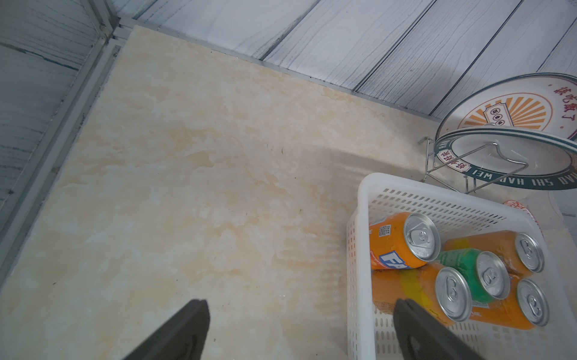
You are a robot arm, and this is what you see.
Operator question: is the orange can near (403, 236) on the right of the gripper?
yep
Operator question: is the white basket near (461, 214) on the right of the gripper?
yep
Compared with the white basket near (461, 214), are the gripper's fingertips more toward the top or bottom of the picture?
bottom
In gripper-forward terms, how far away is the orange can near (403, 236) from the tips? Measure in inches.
4.7 inches
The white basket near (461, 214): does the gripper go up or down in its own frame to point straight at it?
down
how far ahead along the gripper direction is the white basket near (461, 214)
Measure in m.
0.215 meters
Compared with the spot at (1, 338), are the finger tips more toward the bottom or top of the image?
top
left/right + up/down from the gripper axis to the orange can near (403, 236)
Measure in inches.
right 4.9 inches; down 2.4 inches
